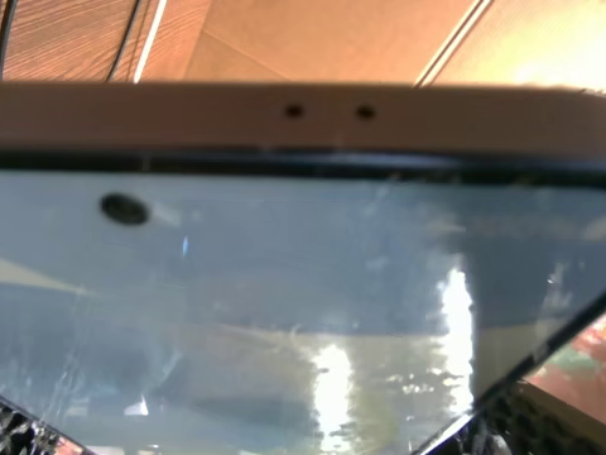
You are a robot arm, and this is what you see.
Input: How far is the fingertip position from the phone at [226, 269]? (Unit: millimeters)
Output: Distance is 56 millimeters.
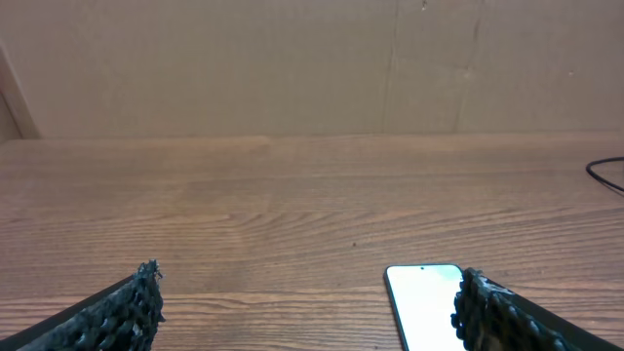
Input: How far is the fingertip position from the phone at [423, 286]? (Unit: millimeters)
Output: Distance is 234 millimeters.
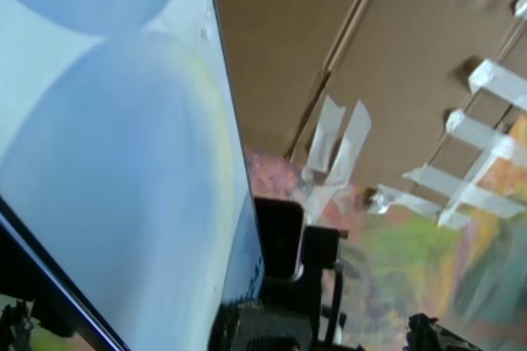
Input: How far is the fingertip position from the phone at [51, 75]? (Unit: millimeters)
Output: Distance is 63 millimeters.
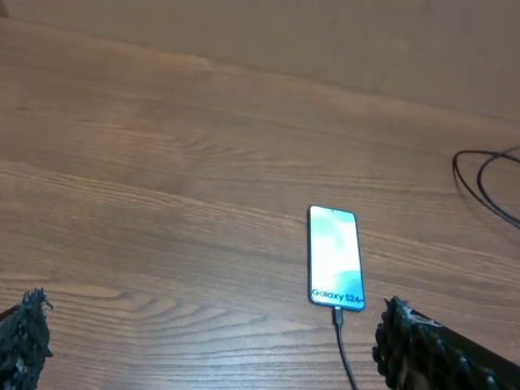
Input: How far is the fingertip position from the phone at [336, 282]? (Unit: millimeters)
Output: Distance is 428 millimeters.
